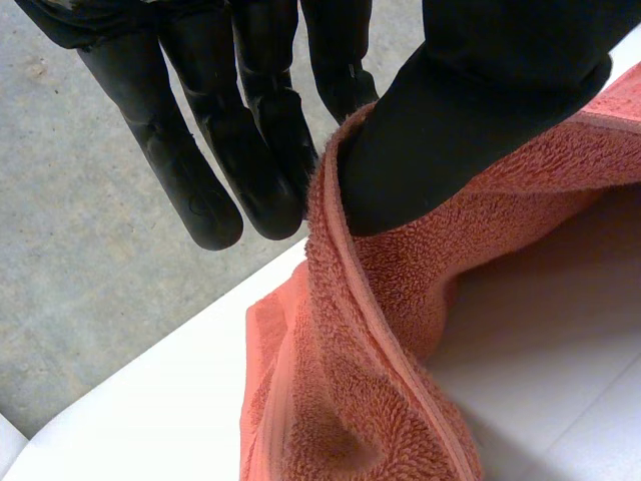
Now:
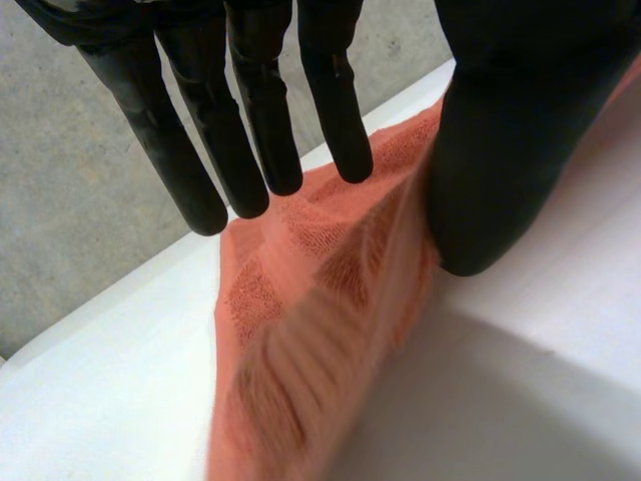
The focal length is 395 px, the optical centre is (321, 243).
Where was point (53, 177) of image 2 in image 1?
[83, 256]
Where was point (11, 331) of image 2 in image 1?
[35, 408]
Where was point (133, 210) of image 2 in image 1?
[157, 284]
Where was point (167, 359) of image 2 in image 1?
[200, 466]
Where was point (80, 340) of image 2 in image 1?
[107, 427]
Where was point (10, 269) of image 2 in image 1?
[38, 346]
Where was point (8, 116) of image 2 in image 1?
[46, 202]
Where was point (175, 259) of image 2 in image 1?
[199, 336]
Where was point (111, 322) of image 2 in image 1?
[138, 408]
